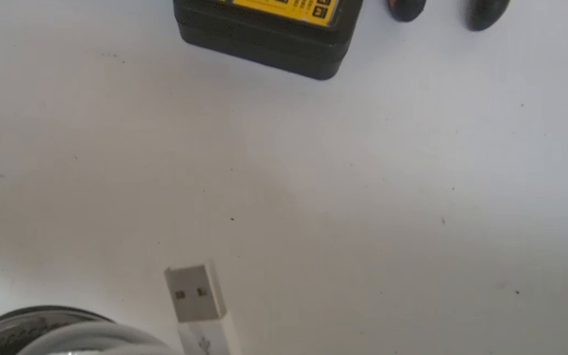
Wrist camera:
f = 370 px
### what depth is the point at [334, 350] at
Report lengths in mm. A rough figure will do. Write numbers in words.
One hundred fifty-eight millimetres.

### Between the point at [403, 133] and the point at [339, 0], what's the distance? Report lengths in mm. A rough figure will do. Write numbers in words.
Sixty-seven millimetres.

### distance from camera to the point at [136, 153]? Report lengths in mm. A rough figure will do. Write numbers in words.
One hundred eighty-one millimetres.

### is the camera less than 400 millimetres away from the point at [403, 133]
Yes.

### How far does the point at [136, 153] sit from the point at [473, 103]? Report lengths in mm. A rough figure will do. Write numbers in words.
One hundred sixty-nine millimetres.

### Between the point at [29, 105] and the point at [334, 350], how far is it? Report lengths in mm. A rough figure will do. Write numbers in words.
One hundred ninety-six millimetres.

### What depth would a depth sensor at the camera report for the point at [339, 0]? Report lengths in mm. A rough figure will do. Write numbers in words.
One hundred ninety-five millimetres.

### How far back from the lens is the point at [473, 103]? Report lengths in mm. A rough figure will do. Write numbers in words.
Two hundred thirteen millimetres.

